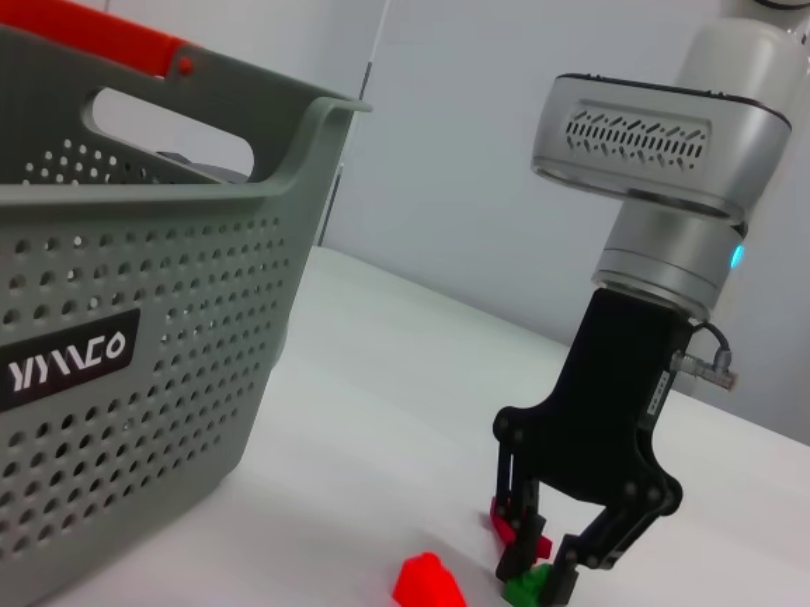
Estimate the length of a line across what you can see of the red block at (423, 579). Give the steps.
Real span ≈ 2.4 cm
Endpoints: (397, 579), (454, 579)
Span in pixels = 454 − 397 = 57 px
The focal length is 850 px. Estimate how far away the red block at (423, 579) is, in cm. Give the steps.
Distance from the camera = focal length × real span / span in pixels = 850 × 2.4 / 57 = 35.8 cm
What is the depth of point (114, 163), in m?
0.48
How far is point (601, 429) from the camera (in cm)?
36.9
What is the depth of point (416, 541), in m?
0.42
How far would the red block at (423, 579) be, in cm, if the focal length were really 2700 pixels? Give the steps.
Distance from the camera = focal length × real span / span in pixels = 2700 × 2.4 / 57 = 113.7 cm
